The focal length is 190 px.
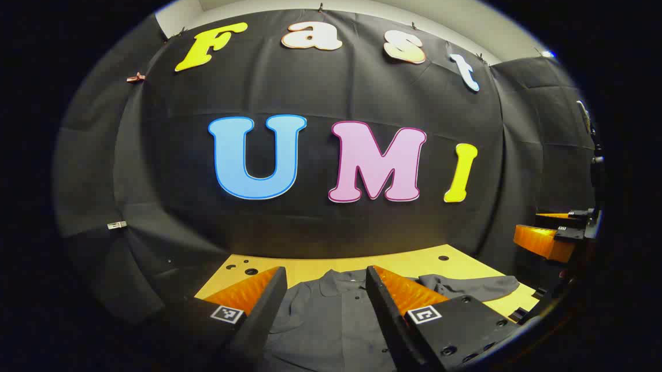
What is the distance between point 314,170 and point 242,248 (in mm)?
477

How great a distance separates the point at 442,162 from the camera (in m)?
0.651

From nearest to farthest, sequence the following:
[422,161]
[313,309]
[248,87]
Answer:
[313,309]
[248,87]
[422,161]

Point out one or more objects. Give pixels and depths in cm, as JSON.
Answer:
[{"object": "garment", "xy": [333, 321], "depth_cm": 38.0}, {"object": "table", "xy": [420, 260], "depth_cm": 69.0}]

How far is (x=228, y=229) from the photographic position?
62.8 centimetres

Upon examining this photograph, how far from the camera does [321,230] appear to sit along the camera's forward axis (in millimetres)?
679

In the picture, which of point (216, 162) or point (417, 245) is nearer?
point (216, 162)

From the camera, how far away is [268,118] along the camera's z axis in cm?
54.9

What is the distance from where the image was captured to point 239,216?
0.619 m

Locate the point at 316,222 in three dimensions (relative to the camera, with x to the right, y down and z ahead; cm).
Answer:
(-5.3, 15.1, 66.5)

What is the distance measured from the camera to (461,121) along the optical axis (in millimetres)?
619

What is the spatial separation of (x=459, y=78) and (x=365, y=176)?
729 mm

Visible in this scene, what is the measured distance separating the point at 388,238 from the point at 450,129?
0.585 meters

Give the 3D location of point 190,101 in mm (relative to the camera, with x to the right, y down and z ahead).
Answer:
(-527, -364, 477)

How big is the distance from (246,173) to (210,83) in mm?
427

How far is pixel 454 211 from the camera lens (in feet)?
2.368

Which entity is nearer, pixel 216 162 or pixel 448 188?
pixel 216 162

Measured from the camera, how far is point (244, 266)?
63.0cm
